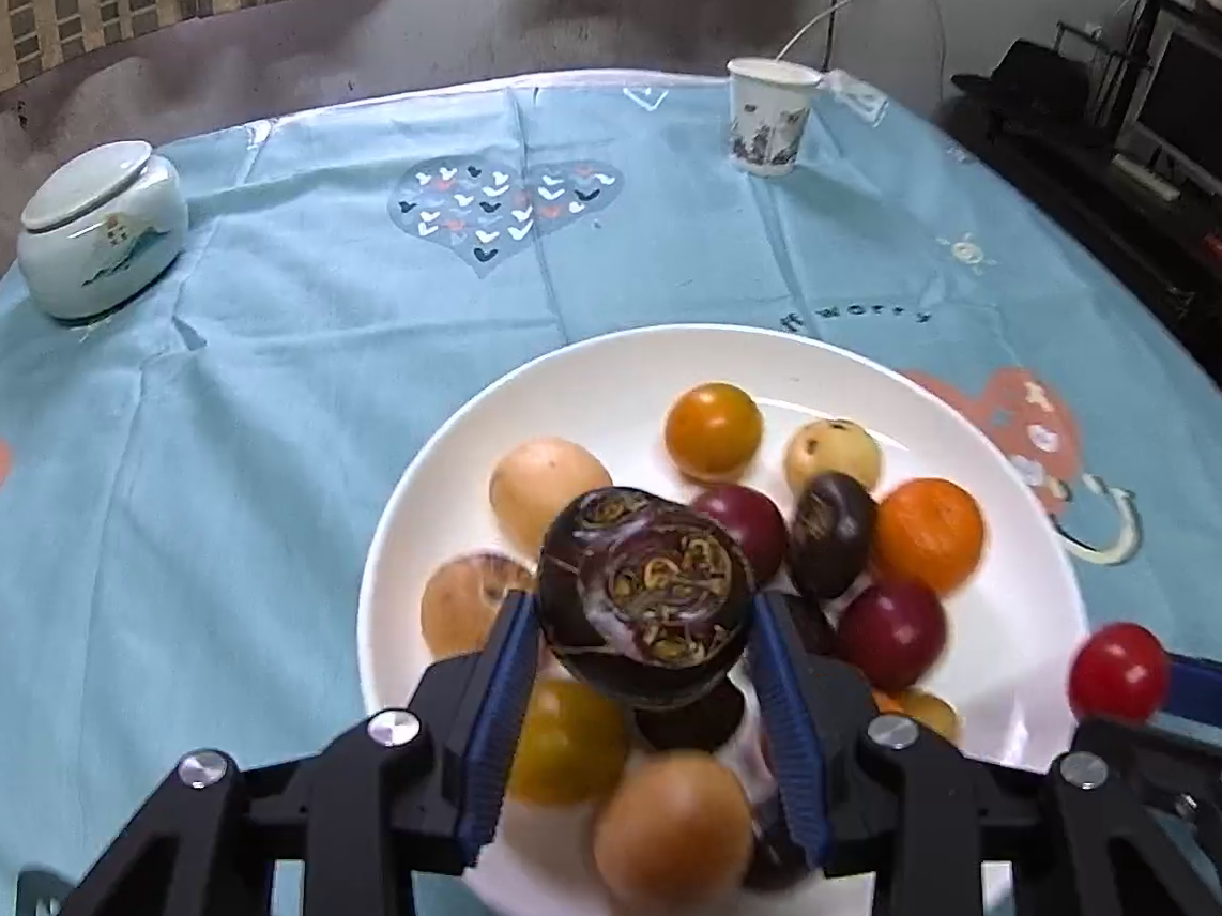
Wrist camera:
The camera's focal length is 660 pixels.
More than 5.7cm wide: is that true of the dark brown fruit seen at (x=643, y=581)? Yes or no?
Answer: No
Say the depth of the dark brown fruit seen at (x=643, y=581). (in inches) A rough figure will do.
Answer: Approx. 4in
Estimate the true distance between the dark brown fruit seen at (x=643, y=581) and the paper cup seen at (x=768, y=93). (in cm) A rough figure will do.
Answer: Approx. 43cm
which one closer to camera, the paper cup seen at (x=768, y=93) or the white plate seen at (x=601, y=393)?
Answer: The white plate
